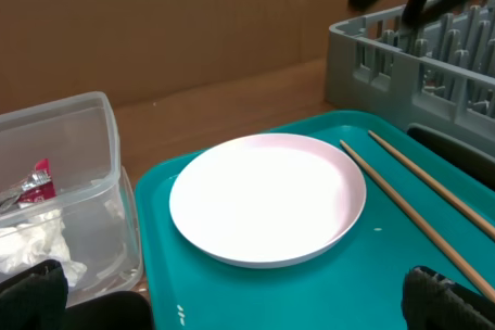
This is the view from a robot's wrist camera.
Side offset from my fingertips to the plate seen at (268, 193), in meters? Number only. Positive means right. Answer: +0.032
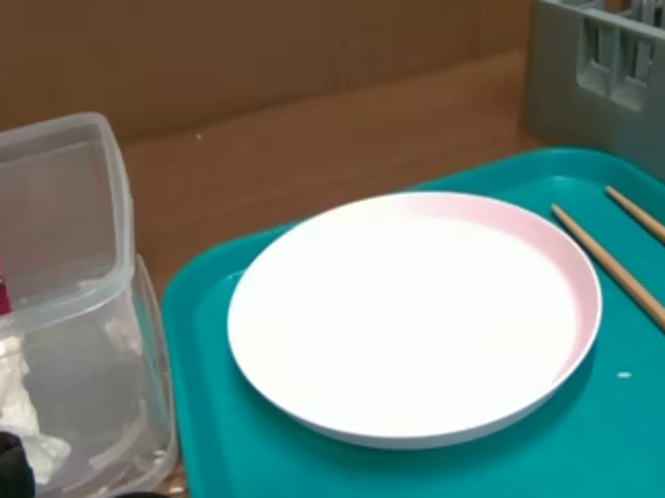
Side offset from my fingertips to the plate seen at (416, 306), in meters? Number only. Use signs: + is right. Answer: +0.032
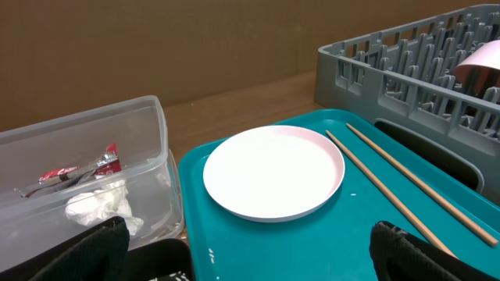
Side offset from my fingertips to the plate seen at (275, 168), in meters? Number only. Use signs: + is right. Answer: +0.034
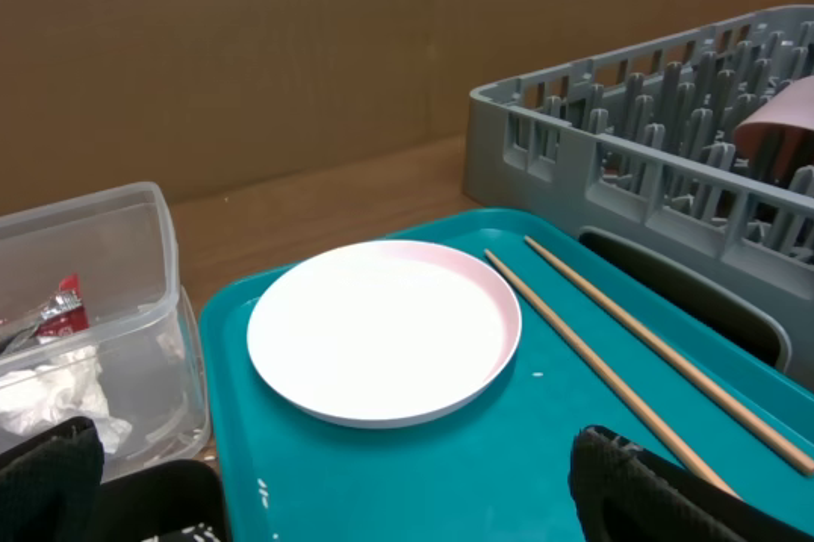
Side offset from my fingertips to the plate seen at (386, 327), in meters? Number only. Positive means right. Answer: +0.034
